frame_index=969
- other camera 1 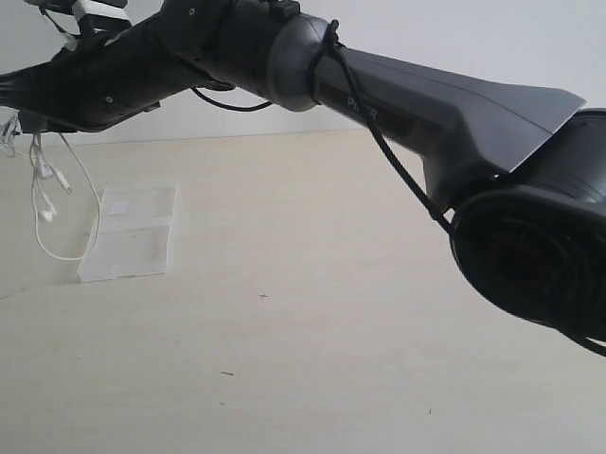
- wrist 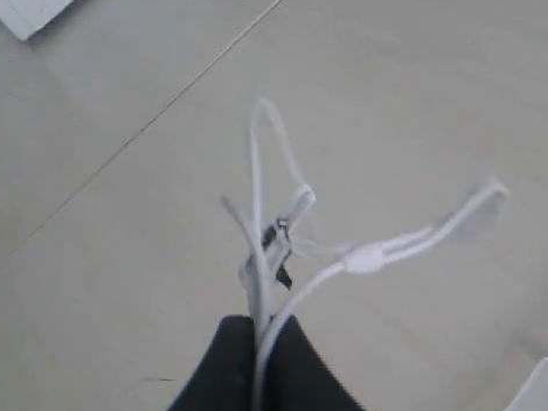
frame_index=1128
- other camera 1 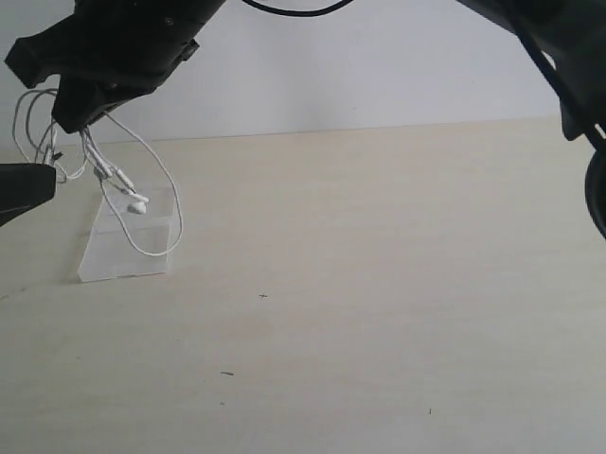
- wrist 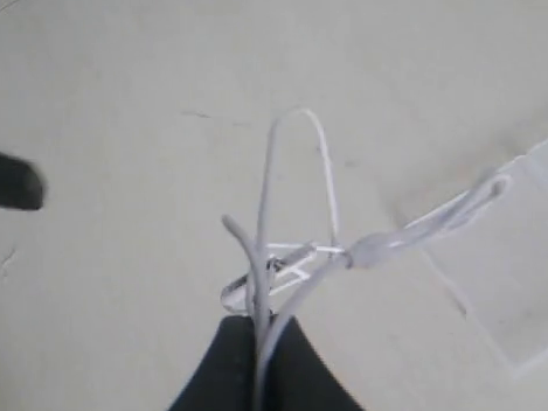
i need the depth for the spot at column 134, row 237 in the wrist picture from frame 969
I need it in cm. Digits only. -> 53.5
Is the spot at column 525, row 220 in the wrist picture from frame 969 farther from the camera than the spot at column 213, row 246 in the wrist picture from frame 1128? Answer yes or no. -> no
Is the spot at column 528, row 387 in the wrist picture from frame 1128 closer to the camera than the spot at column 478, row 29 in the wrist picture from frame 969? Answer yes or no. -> yes
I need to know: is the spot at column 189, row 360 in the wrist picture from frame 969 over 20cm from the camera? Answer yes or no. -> yes
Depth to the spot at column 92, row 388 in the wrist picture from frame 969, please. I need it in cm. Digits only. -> 45.4
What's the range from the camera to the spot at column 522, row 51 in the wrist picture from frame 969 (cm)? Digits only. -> 45.0
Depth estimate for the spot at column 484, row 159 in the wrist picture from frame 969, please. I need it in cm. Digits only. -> 40.9
